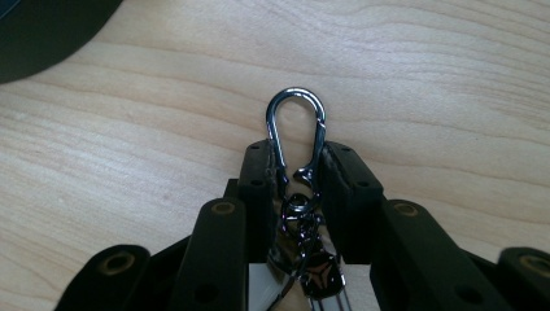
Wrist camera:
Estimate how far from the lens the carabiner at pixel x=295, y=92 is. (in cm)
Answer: 10.6 cm
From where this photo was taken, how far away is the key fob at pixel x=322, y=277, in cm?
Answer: 9.2 cm
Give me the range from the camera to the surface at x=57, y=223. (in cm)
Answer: 11.2 cm
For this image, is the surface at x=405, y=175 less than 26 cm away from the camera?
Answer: yes
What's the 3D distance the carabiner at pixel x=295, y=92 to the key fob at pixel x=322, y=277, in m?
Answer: 0.066 m
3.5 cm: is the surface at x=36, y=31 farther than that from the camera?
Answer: yes
